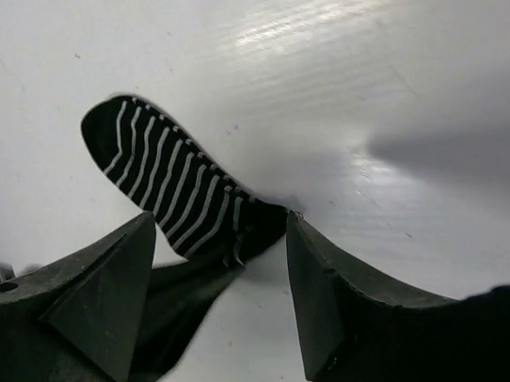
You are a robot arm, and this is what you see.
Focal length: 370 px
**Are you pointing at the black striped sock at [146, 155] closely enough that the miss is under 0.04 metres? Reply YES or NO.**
NO.

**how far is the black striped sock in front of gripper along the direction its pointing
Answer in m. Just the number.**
0.093

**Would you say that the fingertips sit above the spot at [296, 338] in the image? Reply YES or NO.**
YES.

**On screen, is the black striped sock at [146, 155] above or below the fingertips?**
Above.

